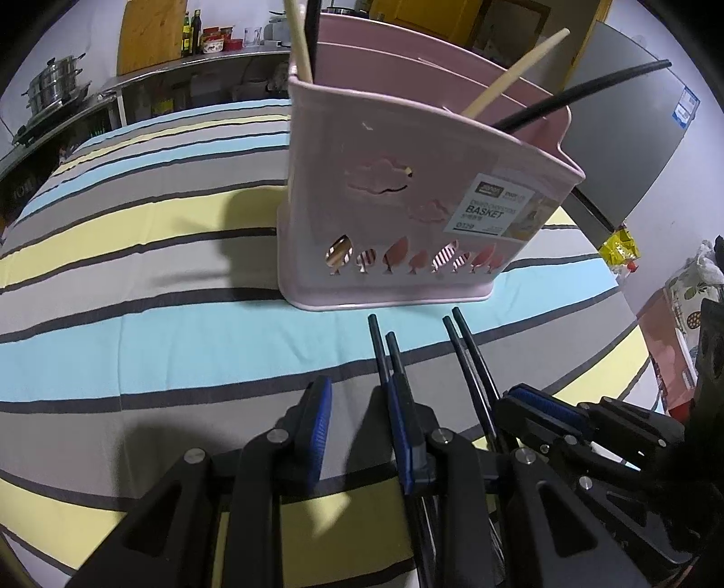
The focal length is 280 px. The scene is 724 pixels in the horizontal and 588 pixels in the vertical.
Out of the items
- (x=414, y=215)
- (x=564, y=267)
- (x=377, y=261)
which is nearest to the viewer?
(x=414, y=215)

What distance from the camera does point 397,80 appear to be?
0.088 m

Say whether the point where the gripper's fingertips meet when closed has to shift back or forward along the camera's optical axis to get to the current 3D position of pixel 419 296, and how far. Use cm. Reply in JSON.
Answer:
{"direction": "forward", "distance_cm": 2.9}

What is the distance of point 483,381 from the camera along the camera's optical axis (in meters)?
0.144

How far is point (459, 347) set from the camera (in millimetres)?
150

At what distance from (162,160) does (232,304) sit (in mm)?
192

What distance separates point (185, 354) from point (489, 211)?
158 millimetres

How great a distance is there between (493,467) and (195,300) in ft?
0.496

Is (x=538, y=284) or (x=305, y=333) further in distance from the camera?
(x=538, y=284)

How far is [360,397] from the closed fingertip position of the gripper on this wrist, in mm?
8

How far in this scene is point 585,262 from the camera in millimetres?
240

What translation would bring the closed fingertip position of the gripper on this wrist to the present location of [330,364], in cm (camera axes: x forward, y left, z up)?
(0.0, 1.3, 0.9)

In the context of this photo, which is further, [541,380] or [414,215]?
[541,380]

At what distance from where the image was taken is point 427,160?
0.084 metres

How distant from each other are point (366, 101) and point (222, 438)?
135 mm

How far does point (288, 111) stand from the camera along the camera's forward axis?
307mm

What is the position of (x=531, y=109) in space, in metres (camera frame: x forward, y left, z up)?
(0.067, -0.064, 0.074)

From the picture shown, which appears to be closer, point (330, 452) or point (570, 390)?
point (330, 452)

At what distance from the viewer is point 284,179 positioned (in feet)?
0.650

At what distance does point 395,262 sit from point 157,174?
22.0cm

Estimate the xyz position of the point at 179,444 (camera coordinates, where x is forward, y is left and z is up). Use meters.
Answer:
(0.094, 0.079, -0.059)

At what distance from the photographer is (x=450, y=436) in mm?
76

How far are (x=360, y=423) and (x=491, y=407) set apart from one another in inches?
2.95

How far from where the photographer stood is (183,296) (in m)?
0.130

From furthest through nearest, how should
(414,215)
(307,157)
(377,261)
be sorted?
1. (377,261)
2. (414,215)
3. (307,157)

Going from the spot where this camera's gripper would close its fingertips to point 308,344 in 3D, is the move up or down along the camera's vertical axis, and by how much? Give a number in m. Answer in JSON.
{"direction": "up", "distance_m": 0.018}

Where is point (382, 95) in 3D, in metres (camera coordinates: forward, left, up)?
(0.061, -0.007, 0.061)
